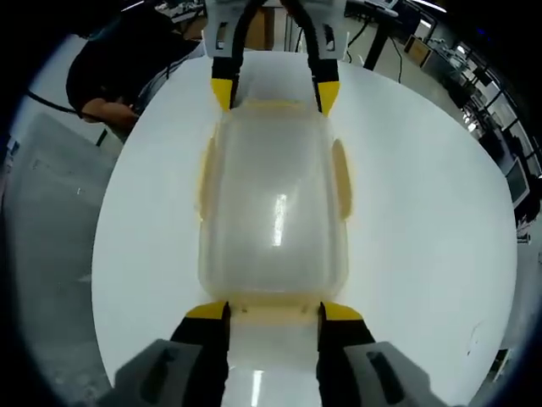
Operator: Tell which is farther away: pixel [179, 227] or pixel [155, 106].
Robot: pixel [155, 106]
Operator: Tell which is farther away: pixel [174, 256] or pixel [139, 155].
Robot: pixel [139, 155]
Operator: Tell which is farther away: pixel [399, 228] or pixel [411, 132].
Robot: pixel [411, 132]
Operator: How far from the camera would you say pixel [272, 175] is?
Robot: around 14.7 cm
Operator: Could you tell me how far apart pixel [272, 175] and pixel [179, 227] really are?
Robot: around 9.1 cm
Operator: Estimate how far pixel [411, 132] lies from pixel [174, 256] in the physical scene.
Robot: around 31.2 cm
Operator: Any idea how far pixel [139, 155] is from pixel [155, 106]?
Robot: around 9.1 cm
